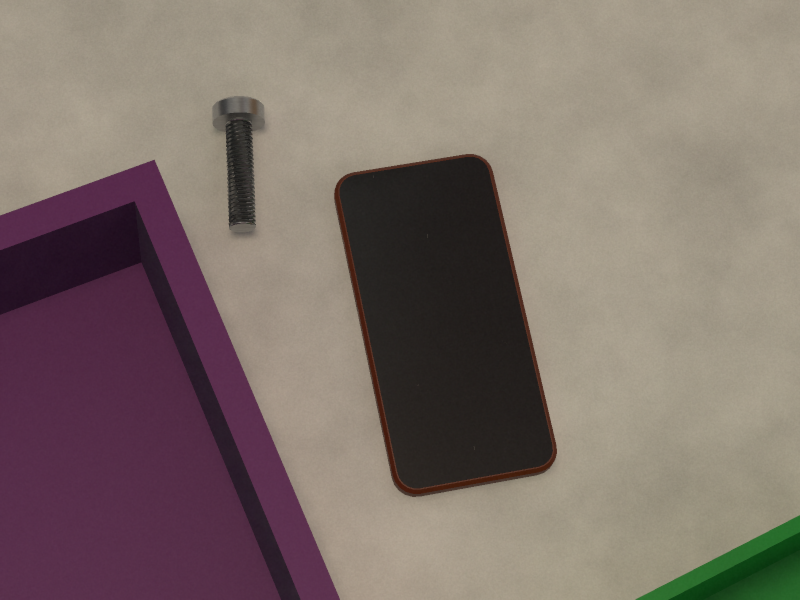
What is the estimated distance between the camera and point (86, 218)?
867 mm

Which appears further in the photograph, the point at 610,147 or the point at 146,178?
the point at 610,147

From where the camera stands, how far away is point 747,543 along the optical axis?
0.837 metres

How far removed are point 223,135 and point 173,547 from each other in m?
0.186

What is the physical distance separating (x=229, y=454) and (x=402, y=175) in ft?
0.508

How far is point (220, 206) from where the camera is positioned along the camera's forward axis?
953 mm

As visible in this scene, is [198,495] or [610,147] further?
[610,147]

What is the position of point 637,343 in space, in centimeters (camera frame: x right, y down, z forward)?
(10.3, 1.9, 94.7)

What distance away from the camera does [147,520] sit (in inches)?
35.54

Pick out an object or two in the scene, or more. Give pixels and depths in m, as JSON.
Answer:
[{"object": "phone", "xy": [444, 325], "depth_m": 0.934}]

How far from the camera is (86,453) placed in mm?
910

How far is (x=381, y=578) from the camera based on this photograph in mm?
905

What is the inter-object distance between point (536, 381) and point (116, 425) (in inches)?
6.99

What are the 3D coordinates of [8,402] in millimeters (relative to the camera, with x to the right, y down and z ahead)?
(-163, 43, 914)

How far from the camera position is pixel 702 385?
3.093 feet

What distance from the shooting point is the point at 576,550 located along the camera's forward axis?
0.915 m

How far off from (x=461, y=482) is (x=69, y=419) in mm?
165

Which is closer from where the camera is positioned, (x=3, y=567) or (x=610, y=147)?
(x=3, y=567)
